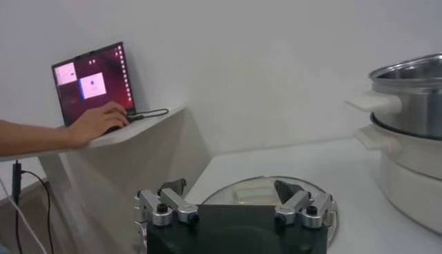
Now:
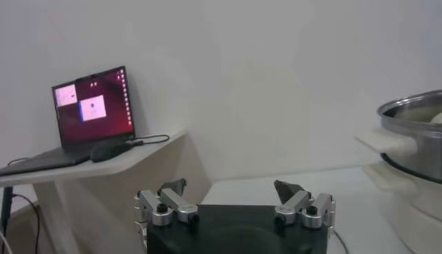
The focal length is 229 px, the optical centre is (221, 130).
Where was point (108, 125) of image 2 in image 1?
[108, 102]
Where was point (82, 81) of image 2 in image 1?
[81, 58]
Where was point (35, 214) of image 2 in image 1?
[45, 190]
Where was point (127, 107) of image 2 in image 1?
[126, 83]
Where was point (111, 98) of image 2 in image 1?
[110, 75]
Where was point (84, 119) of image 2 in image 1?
[85, 96]
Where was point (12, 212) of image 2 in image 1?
[22, 188]
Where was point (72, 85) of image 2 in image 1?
[71, 63]
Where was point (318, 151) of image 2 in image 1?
[314, 122]
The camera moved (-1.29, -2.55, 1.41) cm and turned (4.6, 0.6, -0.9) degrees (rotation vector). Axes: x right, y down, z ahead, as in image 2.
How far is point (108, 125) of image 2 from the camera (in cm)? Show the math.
Match in image 1: (108, 102)
Lens distortion: small
Without the rotation = (108, 102) rotated by (-4.6, -0.6, 0.9) degrees = (106, 119)
Disparity in y = 119 - 125 = -6 px, too small to triangulate
Depth by eye ≈ 87.7 cm
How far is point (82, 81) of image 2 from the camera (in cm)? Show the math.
Match in image 1: (81, 58)
Lens distortion: small
Without the rotation = (81, 58) rotated by (-4.6, -0.6, 0.9) degrees = (82, 75)
Disparity in y = 75 - 81 = -6 px, too small to triangulate
Depth by eye ≈ 92.1 cm
